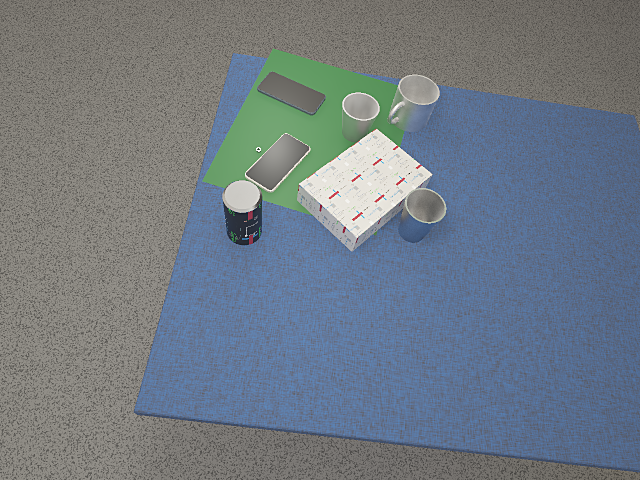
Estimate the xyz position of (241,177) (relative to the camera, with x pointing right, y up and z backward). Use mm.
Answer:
(-159, 127, -946)

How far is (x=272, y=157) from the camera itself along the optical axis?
969 millimetres

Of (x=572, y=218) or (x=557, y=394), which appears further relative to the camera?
(x=572, y=218)

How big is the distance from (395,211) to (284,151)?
0.265 meters

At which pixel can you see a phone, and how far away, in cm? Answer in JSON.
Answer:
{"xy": [291, 93], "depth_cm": 106.5}

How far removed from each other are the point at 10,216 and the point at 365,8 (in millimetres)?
1762

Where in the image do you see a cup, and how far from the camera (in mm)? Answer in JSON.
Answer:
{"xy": [423, 210], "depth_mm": 908}

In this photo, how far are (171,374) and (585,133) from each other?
3.479 feet

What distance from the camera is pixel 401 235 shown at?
91.4 cm

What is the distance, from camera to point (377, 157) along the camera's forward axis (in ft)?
3.076

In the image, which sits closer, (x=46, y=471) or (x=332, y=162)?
(x=332, y=162)

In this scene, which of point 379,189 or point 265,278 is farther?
point 379,189

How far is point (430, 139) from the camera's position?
3.461 ft

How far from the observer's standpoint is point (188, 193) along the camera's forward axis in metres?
1.627

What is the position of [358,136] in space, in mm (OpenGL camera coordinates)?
(83, 222, -1004)

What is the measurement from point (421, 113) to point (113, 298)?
3.413 ft

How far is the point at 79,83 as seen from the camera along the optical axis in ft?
5.959

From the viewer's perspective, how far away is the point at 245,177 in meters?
0.945

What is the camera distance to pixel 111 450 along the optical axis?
121.8 cm
